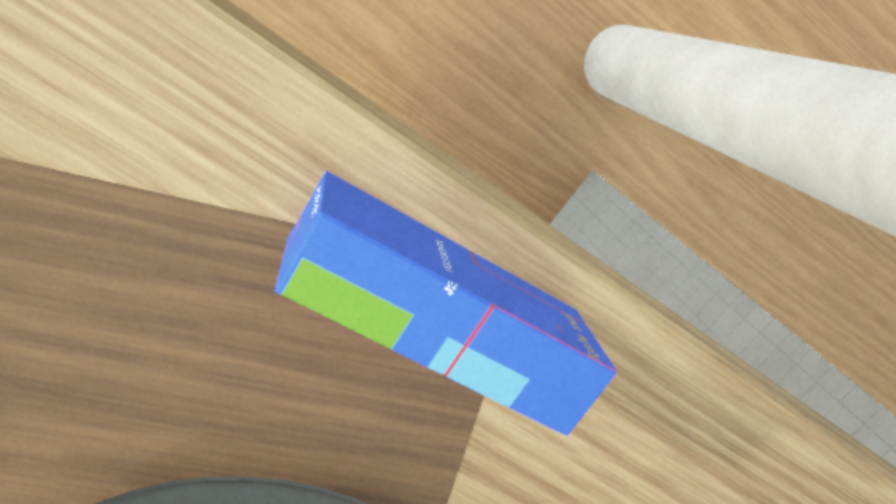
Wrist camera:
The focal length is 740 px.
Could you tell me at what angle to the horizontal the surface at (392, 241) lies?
89 deg
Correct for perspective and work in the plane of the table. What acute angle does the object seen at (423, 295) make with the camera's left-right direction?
32 deg
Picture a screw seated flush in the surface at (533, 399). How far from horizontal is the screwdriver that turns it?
90 deg
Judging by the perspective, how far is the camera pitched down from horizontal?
69 deg
